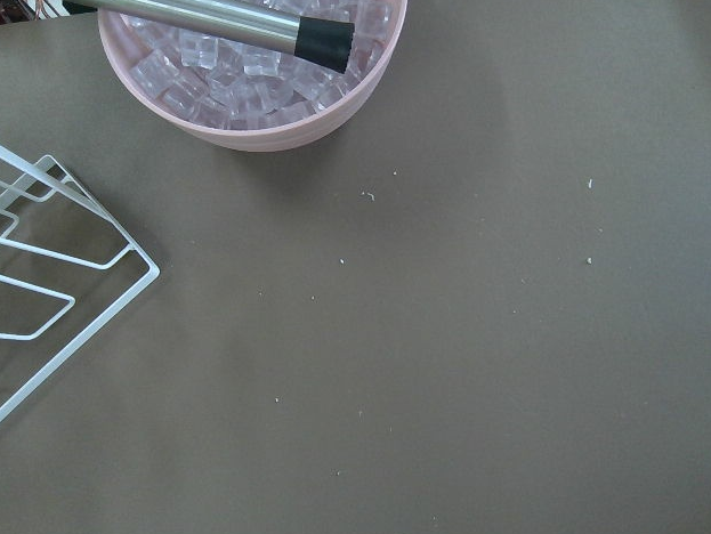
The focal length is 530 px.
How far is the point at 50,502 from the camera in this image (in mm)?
371

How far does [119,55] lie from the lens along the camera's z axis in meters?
0.344

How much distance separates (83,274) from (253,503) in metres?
0.212

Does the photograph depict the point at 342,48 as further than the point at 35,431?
No

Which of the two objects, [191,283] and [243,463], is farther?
[191,283]

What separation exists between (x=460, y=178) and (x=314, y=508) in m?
0.262

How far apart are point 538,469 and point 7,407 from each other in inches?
14.89

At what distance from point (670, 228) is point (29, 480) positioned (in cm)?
50.0

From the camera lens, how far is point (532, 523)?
356mm

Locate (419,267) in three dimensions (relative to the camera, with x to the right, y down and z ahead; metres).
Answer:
(0.048, 0.000, 0.395)

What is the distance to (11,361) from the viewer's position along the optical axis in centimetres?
39.2

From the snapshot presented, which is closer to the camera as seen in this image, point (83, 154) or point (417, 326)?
point (417, 326)

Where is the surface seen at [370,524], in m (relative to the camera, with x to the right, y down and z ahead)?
(0.010, 0.175, 0.360)

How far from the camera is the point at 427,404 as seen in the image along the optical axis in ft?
1.229

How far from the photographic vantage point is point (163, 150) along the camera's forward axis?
42.3 centimetres

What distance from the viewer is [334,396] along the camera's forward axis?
378 millimetres

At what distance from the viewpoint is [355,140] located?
0.419 m

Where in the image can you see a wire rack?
(61,267)
